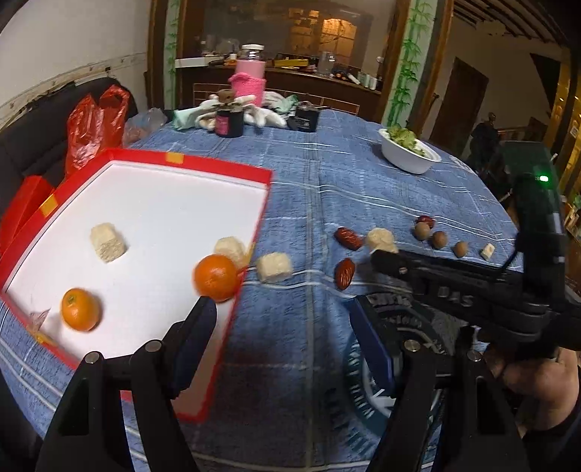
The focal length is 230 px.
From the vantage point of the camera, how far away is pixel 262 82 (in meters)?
0.452

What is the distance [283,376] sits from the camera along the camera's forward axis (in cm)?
13.1

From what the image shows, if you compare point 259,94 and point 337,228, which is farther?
point 259,94

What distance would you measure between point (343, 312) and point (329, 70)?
128.1cm

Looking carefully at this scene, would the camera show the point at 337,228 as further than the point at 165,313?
Yes

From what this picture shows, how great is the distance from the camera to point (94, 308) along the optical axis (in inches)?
4.62

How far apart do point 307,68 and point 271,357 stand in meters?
1.393

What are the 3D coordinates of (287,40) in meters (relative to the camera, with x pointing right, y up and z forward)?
(-0.007, 1.151, 1.007)

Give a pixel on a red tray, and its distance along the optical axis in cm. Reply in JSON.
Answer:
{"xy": [156, 266], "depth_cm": 17.3}

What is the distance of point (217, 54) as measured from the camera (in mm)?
1062

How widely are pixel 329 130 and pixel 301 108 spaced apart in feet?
0.291

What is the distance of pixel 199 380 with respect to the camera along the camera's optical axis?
121 mm

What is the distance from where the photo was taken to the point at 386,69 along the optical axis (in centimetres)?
94.1

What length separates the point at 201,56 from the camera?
1028 mm

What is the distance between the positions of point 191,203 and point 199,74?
1.279 meters

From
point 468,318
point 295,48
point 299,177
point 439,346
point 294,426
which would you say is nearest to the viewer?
point 468,318

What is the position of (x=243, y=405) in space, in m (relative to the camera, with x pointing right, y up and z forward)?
(-0.028, -0.105, 0.113)

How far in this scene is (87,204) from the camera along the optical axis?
20.2 cm
